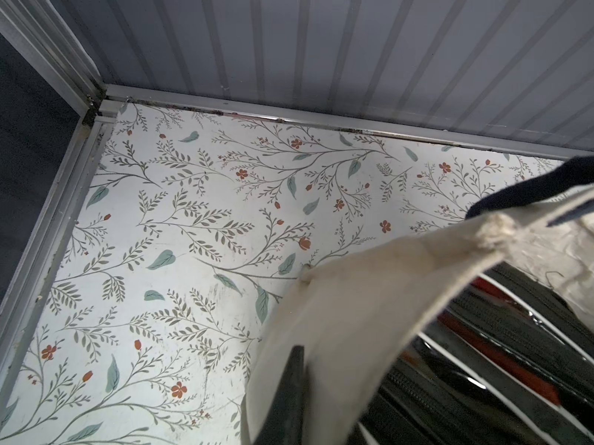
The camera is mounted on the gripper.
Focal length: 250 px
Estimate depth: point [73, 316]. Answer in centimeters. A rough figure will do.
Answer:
about 29 centimetres
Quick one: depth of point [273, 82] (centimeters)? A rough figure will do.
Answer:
about 38 centimetres
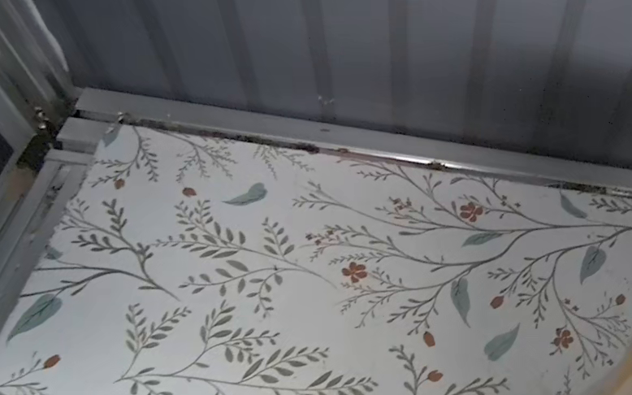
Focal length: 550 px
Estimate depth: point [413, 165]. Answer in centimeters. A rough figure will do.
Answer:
about 42 centimetres
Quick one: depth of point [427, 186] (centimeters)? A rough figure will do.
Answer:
about 41 centimetres
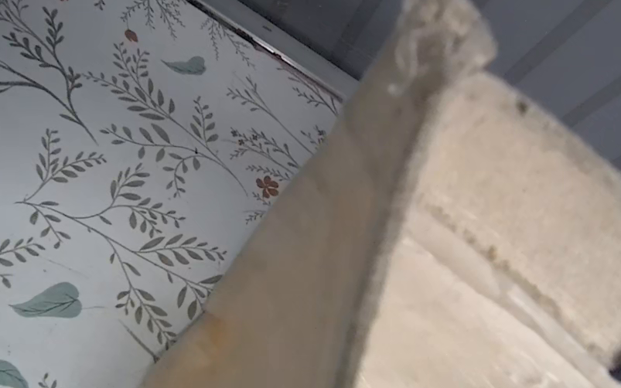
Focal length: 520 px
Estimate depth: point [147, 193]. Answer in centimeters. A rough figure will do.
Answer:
about 32 centimetres
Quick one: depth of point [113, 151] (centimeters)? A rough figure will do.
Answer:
about 32 centimetres
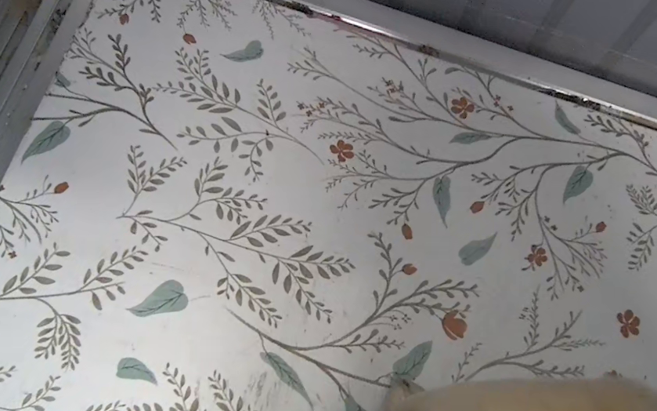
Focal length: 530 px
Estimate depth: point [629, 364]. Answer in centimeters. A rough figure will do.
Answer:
about 32 centimetres
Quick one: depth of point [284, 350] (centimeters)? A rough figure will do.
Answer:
about 30 centimetres
